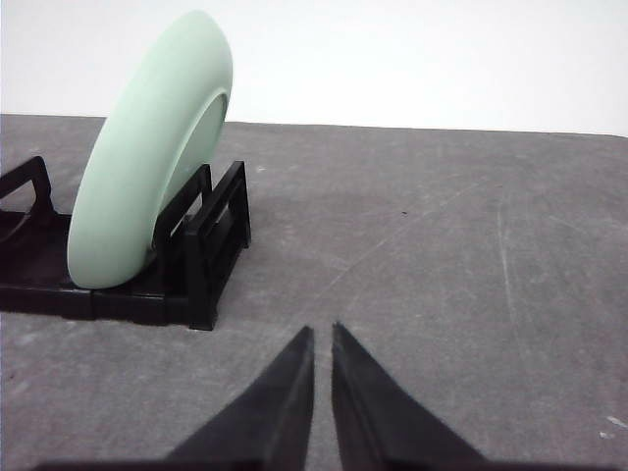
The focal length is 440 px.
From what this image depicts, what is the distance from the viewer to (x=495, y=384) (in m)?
0.269

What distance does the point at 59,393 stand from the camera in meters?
0.258

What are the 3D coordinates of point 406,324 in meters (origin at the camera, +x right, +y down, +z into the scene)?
(0.059, 0.064, 0.313)

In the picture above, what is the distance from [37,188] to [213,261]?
0.186m

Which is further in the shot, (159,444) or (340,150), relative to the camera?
(340,150)

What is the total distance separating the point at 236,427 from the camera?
0.075 metres

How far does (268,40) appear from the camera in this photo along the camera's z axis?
65.6 centimetres

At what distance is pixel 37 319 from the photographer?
0.311 m

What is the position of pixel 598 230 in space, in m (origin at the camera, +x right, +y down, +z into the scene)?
(0.266, -0.004, 0.432)

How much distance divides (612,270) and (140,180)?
14.60 inches

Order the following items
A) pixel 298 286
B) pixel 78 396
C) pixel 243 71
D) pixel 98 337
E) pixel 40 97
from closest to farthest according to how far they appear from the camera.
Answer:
pixel 78 396
pixel 98 337
pixel 298 286
pixel 243 71
pixel 40 97

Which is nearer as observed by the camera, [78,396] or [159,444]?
[159,444]

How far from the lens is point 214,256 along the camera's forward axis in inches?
12.39

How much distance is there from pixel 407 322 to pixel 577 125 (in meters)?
0.544

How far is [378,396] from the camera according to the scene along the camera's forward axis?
8.5 cm

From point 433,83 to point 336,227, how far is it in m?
0.358

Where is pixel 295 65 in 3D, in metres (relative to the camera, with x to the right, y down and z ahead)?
(-0.040, -0.255, 0.670)

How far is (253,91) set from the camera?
694mm

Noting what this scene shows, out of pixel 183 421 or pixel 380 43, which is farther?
pixel 380 43

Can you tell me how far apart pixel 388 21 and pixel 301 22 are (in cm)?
12.3

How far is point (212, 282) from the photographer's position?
31.1 cm

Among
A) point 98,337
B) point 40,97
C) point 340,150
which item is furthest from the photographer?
point 40,97
